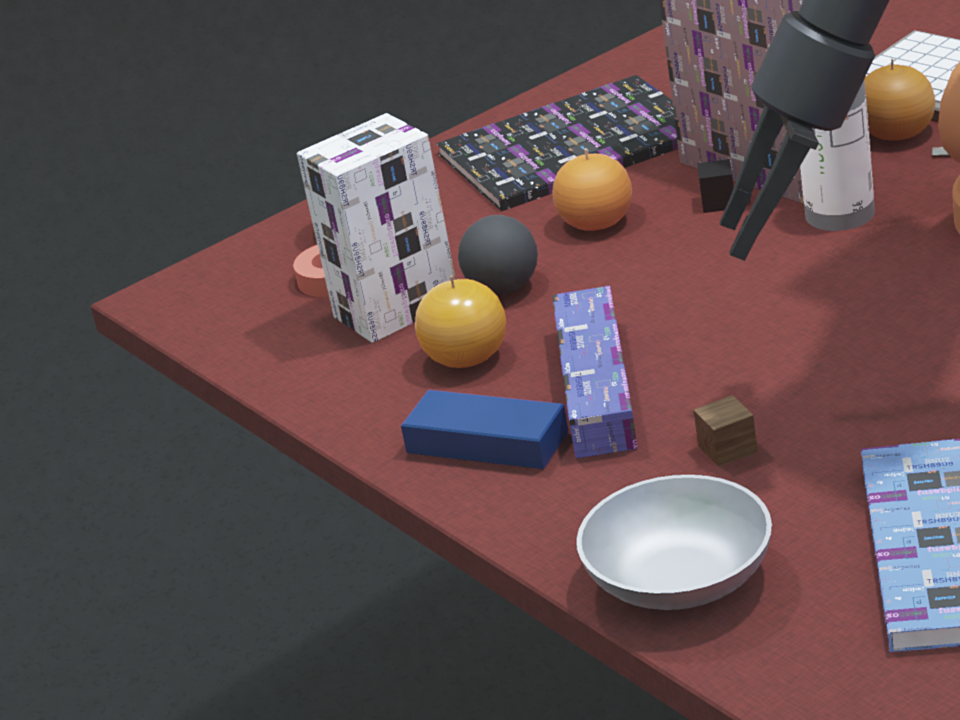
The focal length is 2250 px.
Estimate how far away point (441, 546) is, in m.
1.618
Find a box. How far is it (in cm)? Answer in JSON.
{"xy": [594, 373], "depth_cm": 168.4}
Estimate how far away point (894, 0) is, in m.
2.249
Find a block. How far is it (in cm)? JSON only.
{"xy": [715, 184], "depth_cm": 192.5}
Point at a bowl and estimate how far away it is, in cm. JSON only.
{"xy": [675, 541], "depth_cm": 154.4}
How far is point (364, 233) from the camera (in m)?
1.798
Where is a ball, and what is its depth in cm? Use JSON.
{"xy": [498, 253], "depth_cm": 183.4}
